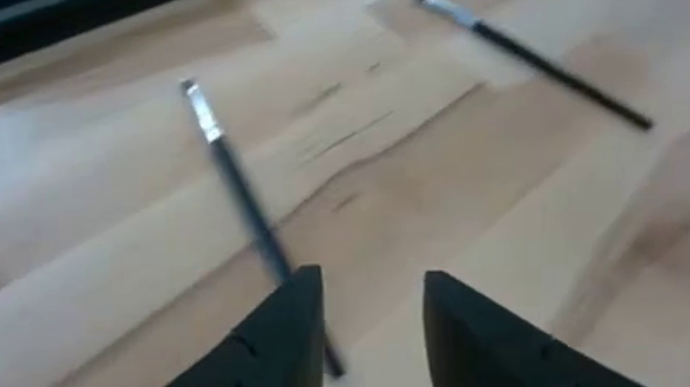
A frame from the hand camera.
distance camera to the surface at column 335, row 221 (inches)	8
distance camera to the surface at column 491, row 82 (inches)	11
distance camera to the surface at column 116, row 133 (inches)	9
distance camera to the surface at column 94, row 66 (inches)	9
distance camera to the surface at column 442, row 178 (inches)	9
